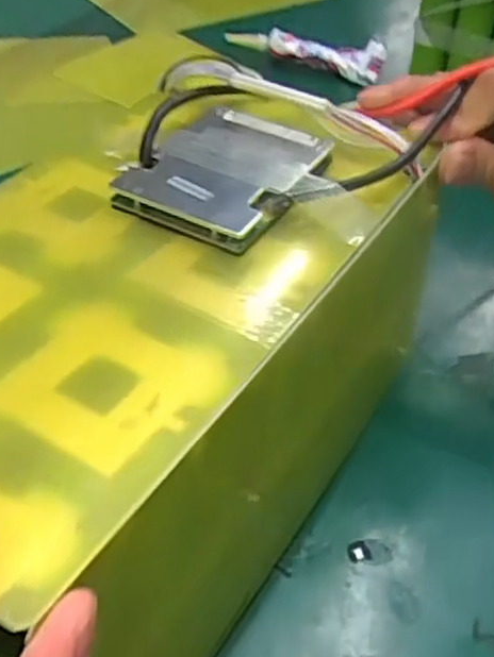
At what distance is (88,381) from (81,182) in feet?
0.362

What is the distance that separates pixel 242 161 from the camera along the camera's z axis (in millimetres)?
319

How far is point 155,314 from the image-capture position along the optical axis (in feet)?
0.868

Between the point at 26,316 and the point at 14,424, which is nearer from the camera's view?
the point at 14,424

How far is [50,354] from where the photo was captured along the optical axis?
248mm

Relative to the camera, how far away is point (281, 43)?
28.95 inches

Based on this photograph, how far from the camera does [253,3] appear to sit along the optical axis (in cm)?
100.8

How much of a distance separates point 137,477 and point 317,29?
2.851ft

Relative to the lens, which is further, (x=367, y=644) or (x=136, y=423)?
(x=367, y=644)

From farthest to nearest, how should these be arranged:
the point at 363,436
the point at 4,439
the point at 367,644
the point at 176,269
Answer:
the point at 363,436, the point at 367,644, the point at 176,269, the point at 4,439

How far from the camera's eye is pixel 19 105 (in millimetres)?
659

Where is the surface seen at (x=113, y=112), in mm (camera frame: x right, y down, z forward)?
(-114, -185, 660)

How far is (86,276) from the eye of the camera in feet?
0.905

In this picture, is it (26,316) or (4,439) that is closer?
(4,439)

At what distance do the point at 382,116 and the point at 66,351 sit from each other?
20.5cm

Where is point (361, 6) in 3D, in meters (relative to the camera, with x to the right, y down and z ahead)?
(0.149, -0.421, 0.992)

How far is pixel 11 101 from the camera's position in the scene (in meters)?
0.665

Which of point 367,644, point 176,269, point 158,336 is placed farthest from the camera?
point 367,644

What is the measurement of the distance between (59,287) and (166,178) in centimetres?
6.6

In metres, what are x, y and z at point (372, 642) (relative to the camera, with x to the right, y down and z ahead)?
(0.053, 0.133, 0.328)

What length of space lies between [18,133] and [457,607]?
1.680 ft

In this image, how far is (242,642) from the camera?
0.325 m

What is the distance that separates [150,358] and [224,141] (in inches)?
4.78
